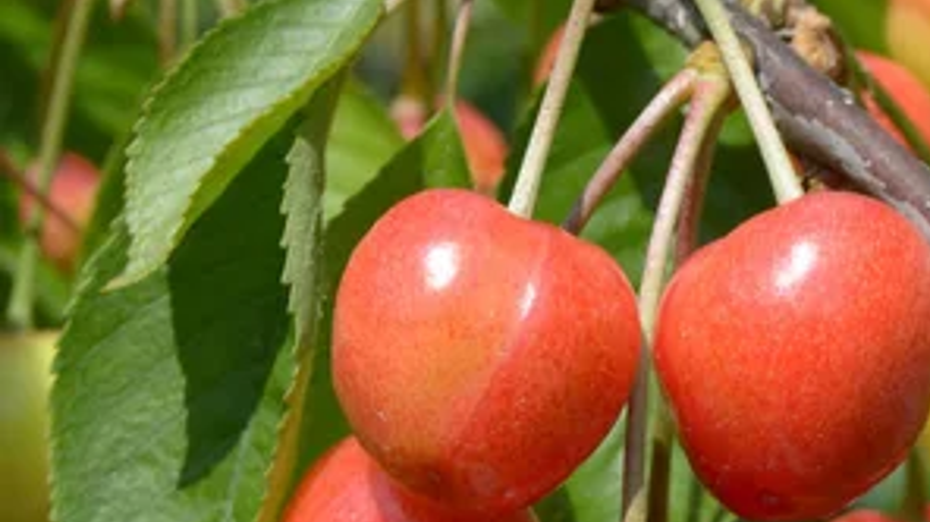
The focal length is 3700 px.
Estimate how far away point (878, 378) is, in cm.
25.6
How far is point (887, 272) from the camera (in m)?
0.255
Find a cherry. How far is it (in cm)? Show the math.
Pixel: (802, 353)
Endpoints: (739, 514), (868, 199)
Size in the image = √((868 − 739)² + (514 − 199)²) = 340 px
Physical size ≈ 2.3 cm
Distance = focal length × physical size / size in the image = 3700 × 2.3 / 340 = 25.0 cm
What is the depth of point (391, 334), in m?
0.258
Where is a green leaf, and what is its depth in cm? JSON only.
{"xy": [180, 438], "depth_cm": 29.3}
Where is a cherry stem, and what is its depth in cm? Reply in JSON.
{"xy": [655, 287], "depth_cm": 26.9}
